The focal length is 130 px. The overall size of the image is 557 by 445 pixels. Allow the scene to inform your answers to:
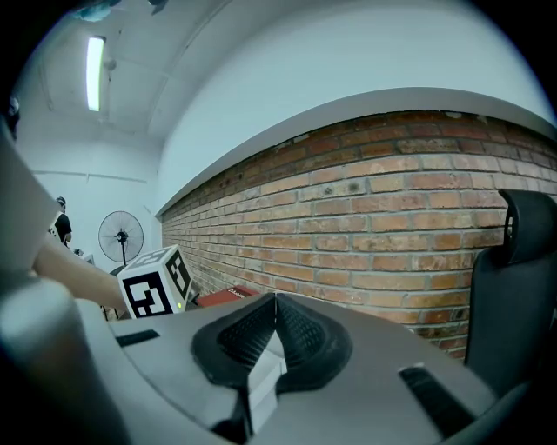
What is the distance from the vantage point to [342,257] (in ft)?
1.262

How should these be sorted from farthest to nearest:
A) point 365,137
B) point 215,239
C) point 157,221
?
point 157,221, point 215,239, point 365,137

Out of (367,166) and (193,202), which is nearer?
(367,166)

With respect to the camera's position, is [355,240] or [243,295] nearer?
[355,240]

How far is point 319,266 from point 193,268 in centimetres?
109.2

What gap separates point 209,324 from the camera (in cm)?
5.5

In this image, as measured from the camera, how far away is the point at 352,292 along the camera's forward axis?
0.357 m

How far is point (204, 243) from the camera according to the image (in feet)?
2.890

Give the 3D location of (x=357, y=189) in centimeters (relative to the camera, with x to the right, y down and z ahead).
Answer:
(24.2, -10.3, 36.5)

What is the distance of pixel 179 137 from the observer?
1.074 m

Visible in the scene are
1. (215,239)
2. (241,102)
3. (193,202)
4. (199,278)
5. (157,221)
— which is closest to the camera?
(241,102)

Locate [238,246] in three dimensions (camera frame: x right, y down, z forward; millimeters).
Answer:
(-206, 120, 656)

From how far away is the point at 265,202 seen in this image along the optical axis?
569 millimetres

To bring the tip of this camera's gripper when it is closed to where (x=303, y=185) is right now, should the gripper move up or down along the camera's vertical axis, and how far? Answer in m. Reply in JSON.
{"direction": "up", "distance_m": 0.191}

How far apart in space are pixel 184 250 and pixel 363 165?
4.947 feet

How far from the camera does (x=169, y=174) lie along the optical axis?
1.180 m

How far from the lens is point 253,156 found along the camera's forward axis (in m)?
0.617

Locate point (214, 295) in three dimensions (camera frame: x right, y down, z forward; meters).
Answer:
(-0.283, 0.321, 0.503)

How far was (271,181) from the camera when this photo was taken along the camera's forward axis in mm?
549

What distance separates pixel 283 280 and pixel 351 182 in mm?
434

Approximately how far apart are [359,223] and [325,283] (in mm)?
226

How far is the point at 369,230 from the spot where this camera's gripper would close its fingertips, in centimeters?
36.4

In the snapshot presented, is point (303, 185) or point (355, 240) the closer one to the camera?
point (355, 240)

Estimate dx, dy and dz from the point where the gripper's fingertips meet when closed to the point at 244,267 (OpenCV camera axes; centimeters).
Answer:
(-16.7, 16.9, 52.4)

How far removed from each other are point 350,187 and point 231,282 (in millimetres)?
739

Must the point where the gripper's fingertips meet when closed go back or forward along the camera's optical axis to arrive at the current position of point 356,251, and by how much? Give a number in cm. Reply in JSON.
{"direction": "forward", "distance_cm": 25.6}

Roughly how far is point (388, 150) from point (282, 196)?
40.5 centimetres
